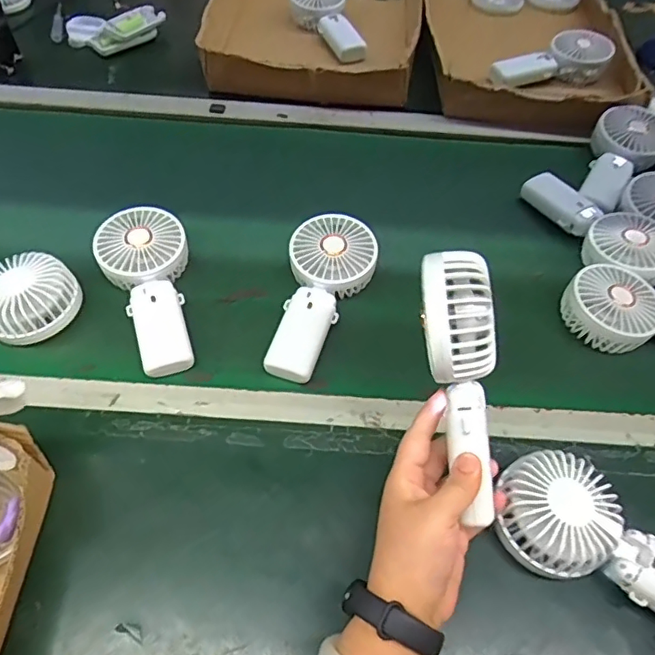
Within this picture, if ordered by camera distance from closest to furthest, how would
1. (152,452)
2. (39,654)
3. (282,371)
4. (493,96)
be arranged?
(39,654) → (152,452) → (282,371) → (493,96)

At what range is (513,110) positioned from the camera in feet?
2.323

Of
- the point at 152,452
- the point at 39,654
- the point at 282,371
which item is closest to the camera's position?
the point at 39,654

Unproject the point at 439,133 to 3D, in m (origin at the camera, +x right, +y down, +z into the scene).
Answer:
(0.148, -0.257, 0.722)

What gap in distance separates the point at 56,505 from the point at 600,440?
0.455 m

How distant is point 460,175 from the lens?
67.0 centimetres

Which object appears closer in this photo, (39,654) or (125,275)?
(39,654)

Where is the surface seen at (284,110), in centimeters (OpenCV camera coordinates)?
(-5.7, -29.2, 73.4)

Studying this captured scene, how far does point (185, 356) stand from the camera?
1.613 feet

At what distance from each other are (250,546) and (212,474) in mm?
63

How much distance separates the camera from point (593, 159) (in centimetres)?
68.0

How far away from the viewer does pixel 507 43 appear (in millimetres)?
900

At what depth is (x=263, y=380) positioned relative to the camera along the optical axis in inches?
19.56

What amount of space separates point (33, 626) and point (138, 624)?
7.1 cm

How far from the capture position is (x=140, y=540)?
0.403m

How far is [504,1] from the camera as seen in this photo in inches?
35.09

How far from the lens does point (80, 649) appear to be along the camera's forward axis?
36.9 centimetres

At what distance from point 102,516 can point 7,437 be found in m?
0.090

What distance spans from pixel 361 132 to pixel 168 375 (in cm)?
40.8

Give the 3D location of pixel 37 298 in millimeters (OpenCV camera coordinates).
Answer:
(-262, -26, 493)

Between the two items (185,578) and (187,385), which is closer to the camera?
(185,578)

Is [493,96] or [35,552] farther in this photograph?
[493,96]

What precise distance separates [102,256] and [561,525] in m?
0.459
